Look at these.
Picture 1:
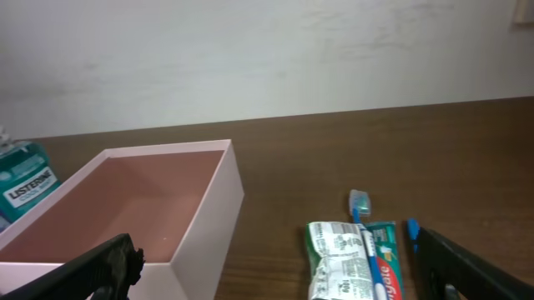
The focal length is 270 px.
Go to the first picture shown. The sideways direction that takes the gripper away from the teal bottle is right.
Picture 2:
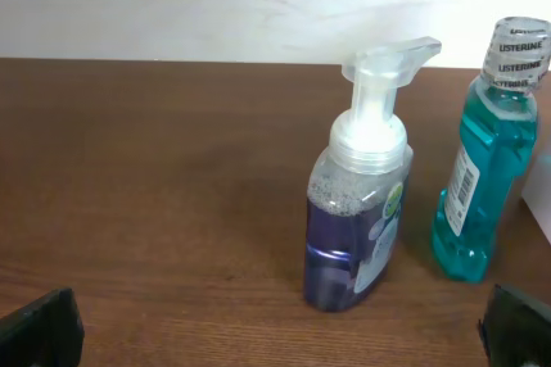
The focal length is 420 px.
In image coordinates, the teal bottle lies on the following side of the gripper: right.
